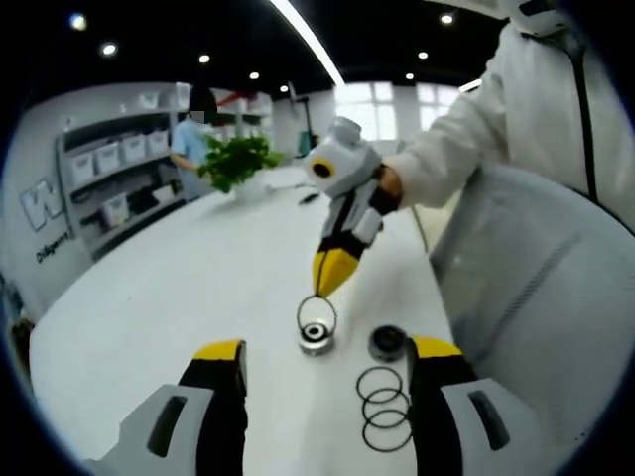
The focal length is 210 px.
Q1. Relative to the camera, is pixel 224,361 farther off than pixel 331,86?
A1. No

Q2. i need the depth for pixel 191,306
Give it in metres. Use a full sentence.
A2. As far as I can tell, pixel 191,306 is 0.29 m from the camera.

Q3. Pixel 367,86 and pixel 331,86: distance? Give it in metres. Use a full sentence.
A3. The distance from pixel 367,86 to pixel 331,86 is 0.84 m.

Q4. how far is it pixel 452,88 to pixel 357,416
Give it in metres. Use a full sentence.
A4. The estimated distance from pixel 357,416 to pixel 452,88 is 5.82 m.

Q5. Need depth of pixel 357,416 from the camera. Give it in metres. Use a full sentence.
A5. The depth of pixel 357,416 is 0.14 m.

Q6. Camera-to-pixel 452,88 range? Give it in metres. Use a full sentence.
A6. Along the camera's viewing axis, pixel 452,88 is 3.27 m out.

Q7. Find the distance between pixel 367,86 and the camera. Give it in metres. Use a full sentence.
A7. Relative to the camera, pixel 367,86 sits at a depth of 3.82 m.

